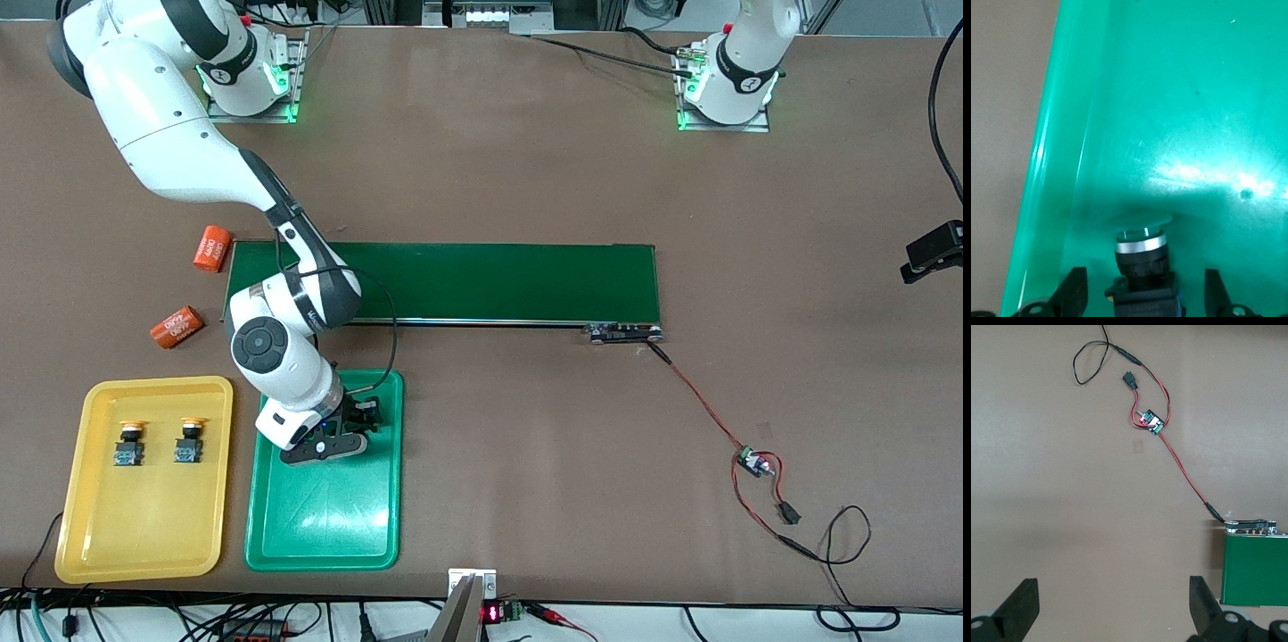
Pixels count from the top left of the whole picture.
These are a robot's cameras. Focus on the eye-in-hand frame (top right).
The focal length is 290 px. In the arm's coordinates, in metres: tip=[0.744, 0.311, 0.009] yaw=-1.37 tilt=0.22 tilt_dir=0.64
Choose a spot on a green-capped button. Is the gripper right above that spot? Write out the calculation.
Green-capped button: at (1142, 254)
Going straight down, the gripper lands at: (1147, 282)
Error right in the picture ≈ 0.000 m
Error up in the picture ≈ 0.018 m
Picture right, in the arm's axes = (cos(yaw), sin(yaw)) = (cos(-1.37), sin(-1.37)) = (0.199, -0.980)
Picture up, in the arm's axes = (-sin(yaw), cos(yaw)) = (0.980, 0.199)
Move = error right × picture right + error up × picture up = 0.000 × (0.199, -0.980) + 0.018 × (0.980, 0.199) = (0.018, 0.004) m
Target = tip + move = (0.744, 0.311) + (0.018, 0.004) = (0.762, 0.315) m
Length of the move = √(0.018² + 0.004²) = 0.018 m
Lined up (within 0.02 m)? 0.018 < 0.02, so yes
